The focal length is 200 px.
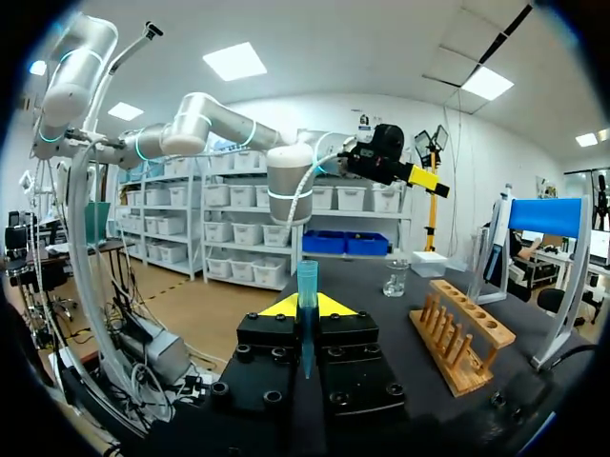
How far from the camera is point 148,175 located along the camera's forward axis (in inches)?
94.65

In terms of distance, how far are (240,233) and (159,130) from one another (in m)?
1.76

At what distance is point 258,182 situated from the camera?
2.49 m

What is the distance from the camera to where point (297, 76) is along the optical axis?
80.64 inches

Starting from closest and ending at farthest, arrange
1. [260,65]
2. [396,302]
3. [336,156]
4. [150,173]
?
[336,156] < [396,302] < [260,65] < [150,173]

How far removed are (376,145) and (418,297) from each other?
39.6 centimetres

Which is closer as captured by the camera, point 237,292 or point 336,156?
point 336,156

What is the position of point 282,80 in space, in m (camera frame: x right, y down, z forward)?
(-0.344, -1.849, 2.134)

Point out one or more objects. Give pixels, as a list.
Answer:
- small glass beaker (395, 278)

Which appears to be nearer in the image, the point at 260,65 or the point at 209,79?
the point at 260,65

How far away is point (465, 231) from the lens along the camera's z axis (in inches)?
85.36

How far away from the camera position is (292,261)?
202.5cm

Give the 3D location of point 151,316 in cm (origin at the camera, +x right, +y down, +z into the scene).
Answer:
(-138.8, 83.0, 121.1)

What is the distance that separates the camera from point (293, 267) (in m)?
2.04

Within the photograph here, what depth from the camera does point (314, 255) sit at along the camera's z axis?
6.484ft

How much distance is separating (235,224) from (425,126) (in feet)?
9.06

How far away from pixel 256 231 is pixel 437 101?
305.1 centimetres

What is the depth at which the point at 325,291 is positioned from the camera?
51.6 cm
